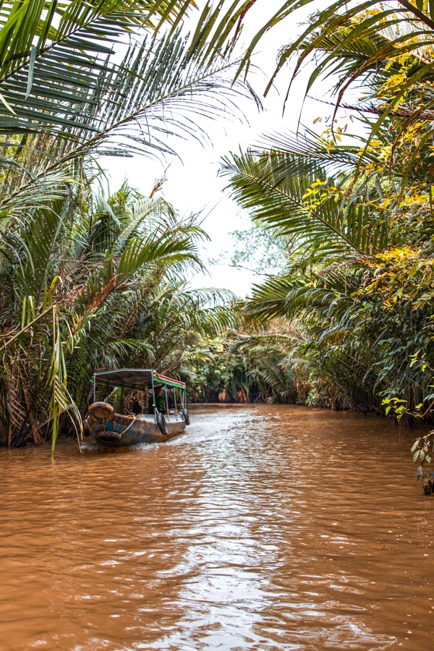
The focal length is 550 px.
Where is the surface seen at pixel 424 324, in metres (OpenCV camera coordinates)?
(2.58, -0.01, 6.88)

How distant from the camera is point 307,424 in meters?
15.2

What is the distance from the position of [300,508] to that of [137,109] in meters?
3.79

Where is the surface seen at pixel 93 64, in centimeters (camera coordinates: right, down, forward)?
(-55, -118, 249)

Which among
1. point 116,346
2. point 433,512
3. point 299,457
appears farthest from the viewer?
point 116,346

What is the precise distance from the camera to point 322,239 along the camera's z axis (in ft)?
23.0

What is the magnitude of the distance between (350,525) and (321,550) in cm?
71

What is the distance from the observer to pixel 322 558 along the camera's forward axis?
12.5 ft

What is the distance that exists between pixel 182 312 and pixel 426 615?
1265 centimetres

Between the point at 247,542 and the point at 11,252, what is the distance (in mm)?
5588

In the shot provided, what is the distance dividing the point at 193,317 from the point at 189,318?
0.13 meters

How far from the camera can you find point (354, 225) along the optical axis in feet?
21.6

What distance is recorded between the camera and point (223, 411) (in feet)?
83.5

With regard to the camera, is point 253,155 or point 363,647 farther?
point 253,155

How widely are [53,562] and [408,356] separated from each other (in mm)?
4697

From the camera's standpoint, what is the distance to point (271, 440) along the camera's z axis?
38.3ft

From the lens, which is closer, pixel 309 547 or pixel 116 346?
pixel 309 547

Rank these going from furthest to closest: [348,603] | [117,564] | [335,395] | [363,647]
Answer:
[335,395]
[117,564]
[348,603]
[363,647]

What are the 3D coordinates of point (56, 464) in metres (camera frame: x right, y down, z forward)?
(-2.59, 2.25, 8.95)

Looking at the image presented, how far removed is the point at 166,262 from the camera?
33.3ft

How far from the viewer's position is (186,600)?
3174 millimetres

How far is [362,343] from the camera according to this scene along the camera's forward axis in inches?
339

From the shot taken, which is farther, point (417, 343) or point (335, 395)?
point (335, 395)
